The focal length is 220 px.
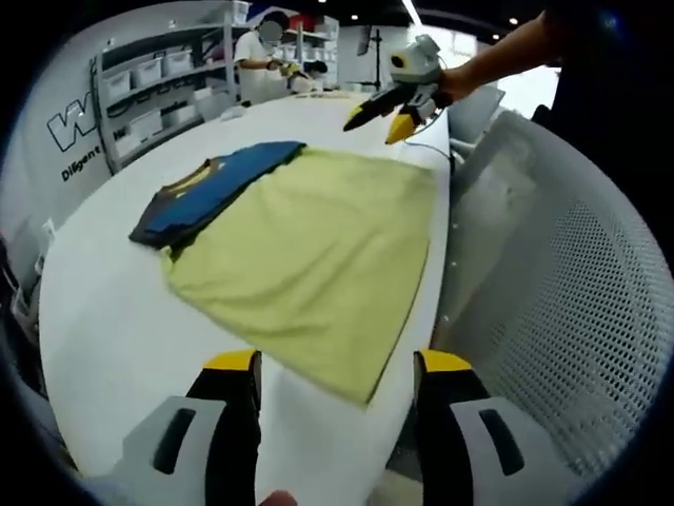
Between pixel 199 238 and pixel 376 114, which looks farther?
pixel 376 114

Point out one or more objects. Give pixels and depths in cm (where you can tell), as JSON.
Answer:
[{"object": "flat yellow-green cloth", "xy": [317, 253], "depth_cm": 20.9}, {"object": "blue garment", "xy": [205, 195], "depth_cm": 28.8}, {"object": "white table", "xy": [95, 316]}, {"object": "person", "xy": [258, 57]}, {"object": "white mesh chair", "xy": [547, 295]}]

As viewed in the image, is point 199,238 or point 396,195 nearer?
point 199,238

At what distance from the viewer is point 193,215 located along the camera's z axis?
24.8cm

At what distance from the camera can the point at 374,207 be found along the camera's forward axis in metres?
0.267

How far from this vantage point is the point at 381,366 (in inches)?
5.39

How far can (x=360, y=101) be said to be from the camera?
1.036 meters

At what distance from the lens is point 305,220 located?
246 mm

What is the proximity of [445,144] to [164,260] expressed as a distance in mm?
629

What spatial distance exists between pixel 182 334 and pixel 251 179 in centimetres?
24.9

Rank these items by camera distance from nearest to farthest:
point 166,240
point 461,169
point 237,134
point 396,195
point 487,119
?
point 166,240 < point 396,195 < point 461,169 < point 237,134 < point 487,119

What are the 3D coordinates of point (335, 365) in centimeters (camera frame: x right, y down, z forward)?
(-0.4, 7.6, 13.7)

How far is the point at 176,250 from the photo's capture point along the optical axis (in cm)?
20.9

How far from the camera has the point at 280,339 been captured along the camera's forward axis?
0.490ft

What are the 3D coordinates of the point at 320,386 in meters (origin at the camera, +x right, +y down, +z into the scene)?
(-0.014, 0.087, 0.127)

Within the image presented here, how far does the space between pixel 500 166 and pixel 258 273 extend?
32.2cm

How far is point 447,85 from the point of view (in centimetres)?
25.0

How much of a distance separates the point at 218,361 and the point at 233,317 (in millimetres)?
79
